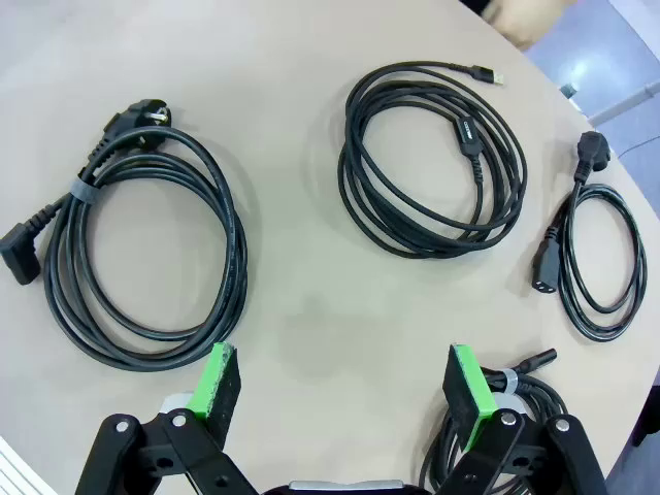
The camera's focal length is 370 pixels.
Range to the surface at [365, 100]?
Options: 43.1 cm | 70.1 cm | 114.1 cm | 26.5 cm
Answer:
26.5 cm
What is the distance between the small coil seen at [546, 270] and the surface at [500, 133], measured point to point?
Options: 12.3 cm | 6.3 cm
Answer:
12.3 cm
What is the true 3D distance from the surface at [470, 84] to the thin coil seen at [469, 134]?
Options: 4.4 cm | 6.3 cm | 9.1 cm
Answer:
6.3 cm
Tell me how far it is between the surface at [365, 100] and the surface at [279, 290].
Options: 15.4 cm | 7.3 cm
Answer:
15.4 cm
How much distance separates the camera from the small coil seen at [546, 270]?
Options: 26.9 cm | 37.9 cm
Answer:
26.9 cm
